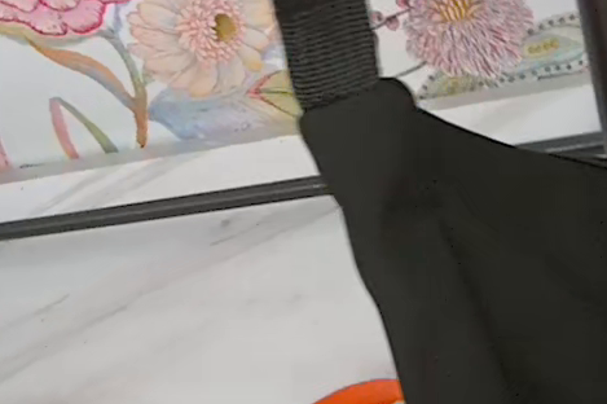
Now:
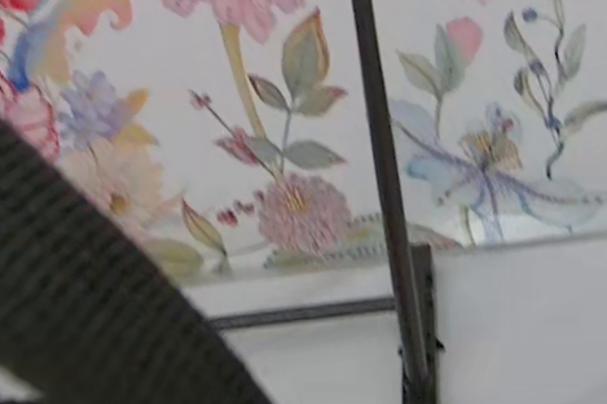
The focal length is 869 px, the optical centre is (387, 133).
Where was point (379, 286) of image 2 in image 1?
[580, 119]
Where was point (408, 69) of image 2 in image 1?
out of view
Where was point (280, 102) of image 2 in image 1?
out of view
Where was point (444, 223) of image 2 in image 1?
out of view
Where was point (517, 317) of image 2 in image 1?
out of view
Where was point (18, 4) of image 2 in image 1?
out of view
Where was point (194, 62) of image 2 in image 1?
out of view
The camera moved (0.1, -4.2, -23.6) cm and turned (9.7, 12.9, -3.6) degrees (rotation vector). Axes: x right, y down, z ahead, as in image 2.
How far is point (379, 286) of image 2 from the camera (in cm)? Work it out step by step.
Same point in image 1: (580, 119)
Lens distortion: small, but non-square pixels can throw off triangulation
Depth ≈ 78.4 cm
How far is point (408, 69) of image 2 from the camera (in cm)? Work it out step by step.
Same point in image 1: out of view, so can't triangulate
Depth ≈ 77.0 cm
